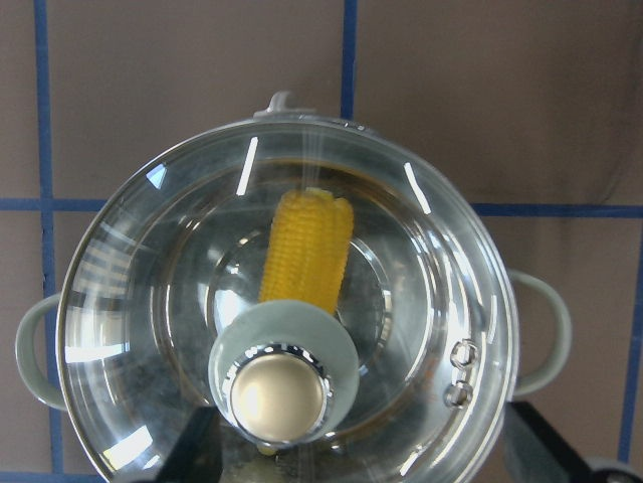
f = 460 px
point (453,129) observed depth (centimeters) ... 36.1
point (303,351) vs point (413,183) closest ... point (303,351)
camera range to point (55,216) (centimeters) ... 37.6
